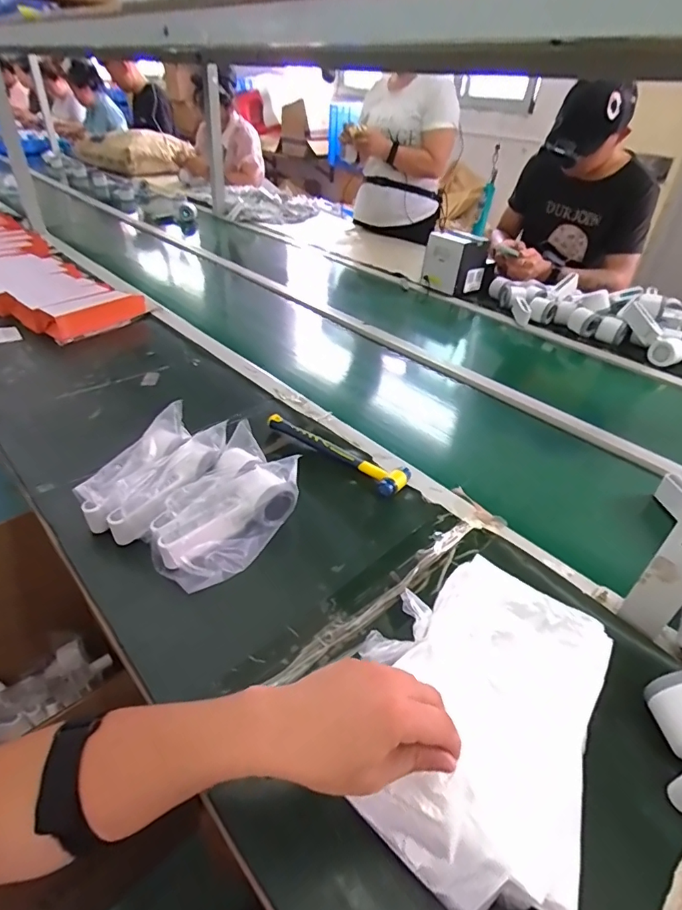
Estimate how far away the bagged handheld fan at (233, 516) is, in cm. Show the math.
Edge pixels: (155, 567), (298, 458)
Actual span parallel to the image plane ≈ 21.6 cm
Span in pixels = √((298 − 155)² + (567 − 458)²) = 180 px
Focal length ≈ 480 px
Depth = focal length × actual span / span in pixels = 480 × 21.6 / 180 = 57.6 cm
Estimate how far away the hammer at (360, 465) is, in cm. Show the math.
Edge pixels: (268, 425), (407, 485)
Actual span parallel to the image plane ≈ 22.8 cm
Span in pixels = √((407 − 268)² + (485 − 425)²) = 151 px
Depth = focal length × actual span / span in pixels = 480 × 22.8 / 151 = 72.5 cm
